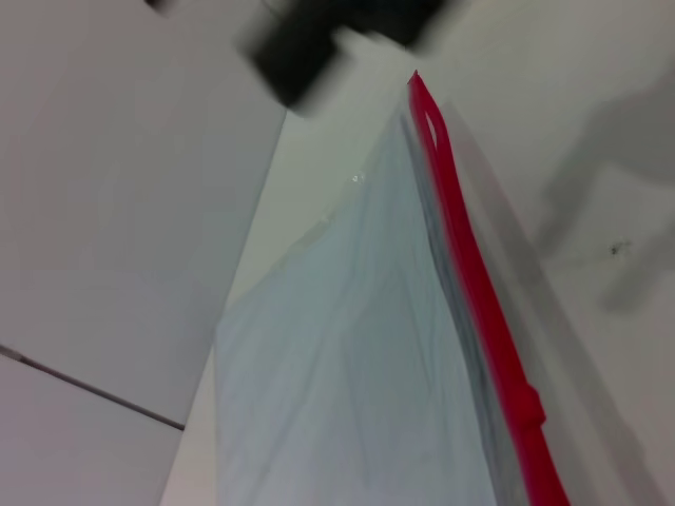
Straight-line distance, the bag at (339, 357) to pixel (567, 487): 15.2 cm.
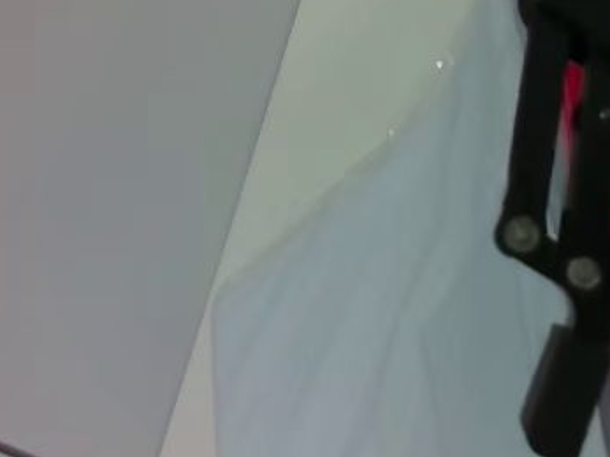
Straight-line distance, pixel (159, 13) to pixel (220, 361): 17.0 cm.
